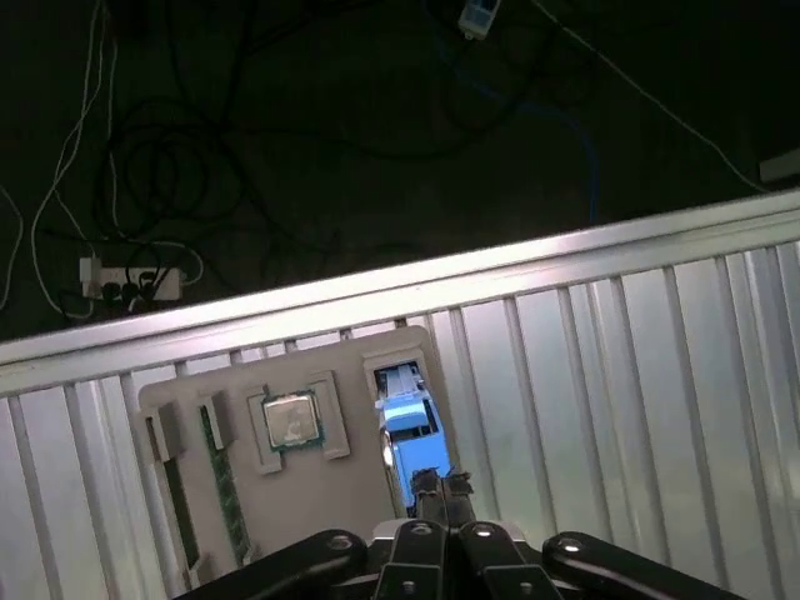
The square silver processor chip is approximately 0.03 m in width.
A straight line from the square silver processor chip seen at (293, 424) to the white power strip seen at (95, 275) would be 1.01 m long.
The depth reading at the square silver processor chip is 0.33 m.
